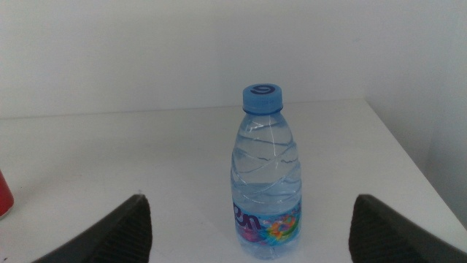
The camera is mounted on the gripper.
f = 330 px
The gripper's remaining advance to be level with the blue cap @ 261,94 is 14 cm.
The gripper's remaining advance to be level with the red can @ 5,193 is 25 cm.
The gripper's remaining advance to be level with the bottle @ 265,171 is 14 cm.
